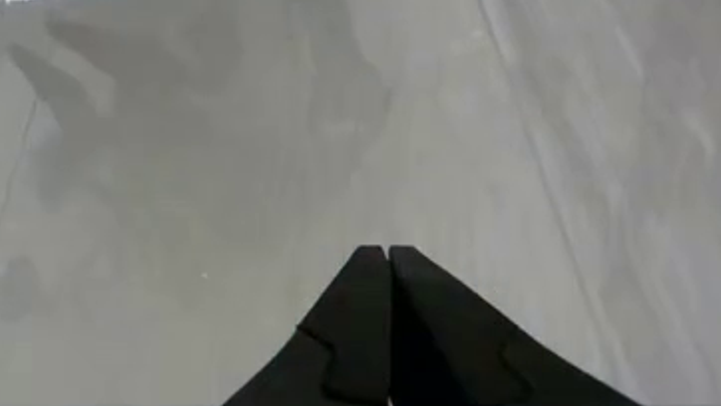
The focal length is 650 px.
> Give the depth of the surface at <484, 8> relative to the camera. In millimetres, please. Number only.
261
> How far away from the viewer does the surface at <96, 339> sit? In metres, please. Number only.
0.206
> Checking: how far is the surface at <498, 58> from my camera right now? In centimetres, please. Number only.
24.5
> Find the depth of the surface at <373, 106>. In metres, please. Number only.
0.242
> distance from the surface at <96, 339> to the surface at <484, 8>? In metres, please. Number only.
0.192
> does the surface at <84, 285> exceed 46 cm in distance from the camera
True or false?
false
